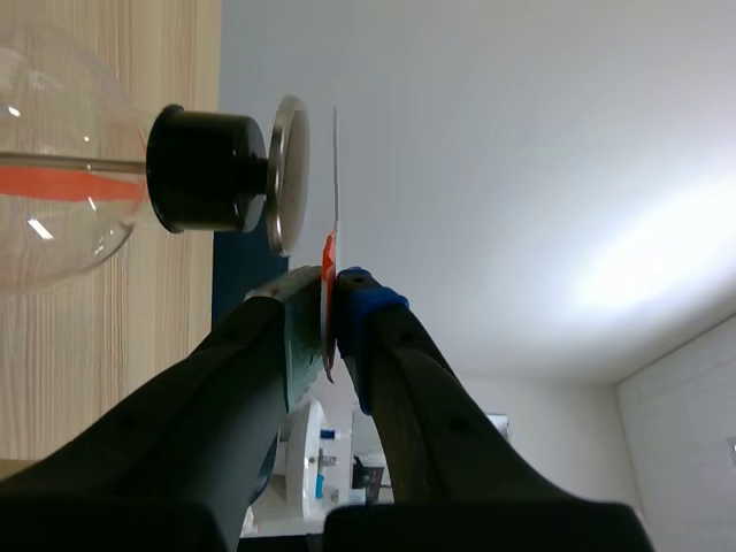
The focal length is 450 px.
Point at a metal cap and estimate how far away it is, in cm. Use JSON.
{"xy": [289, 173], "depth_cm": 12.5}
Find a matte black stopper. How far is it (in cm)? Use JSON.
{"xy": [201, 167], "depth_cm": 12.6}
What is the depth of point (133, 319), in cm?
35.4
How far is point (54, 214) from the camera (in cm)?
25.3
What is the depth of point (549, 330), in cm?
220.5
